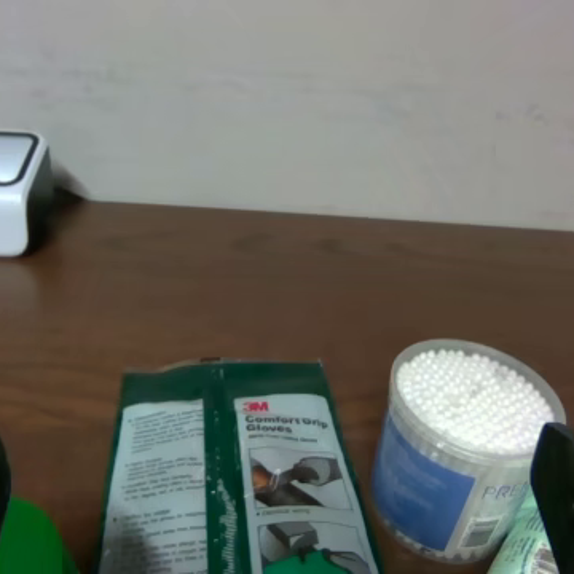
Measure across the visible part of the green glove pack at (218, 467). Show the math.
Real size ≈ 13.4 cm
Edges: (109, 467), (351, 467)
Size in the image = 351 - 109 = 242 px
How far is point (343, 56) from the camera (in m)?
0.539
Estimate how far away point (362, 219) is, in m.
0.626
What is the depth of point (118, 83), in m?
0.551
